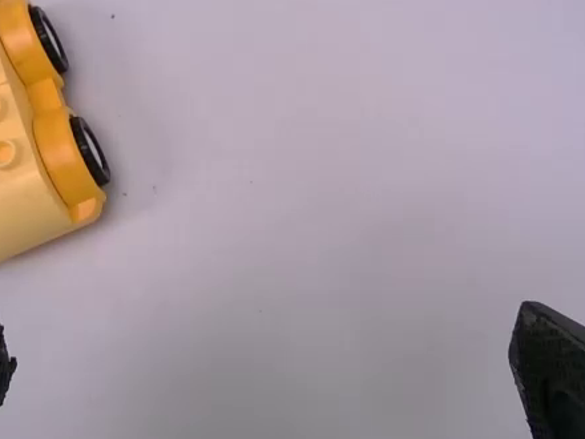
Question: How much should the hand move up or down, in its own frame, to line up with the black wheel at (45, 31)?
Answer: up by 0.028 metres

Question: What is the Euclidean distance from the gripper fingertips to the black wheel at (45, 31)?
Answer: about 0.142 metres

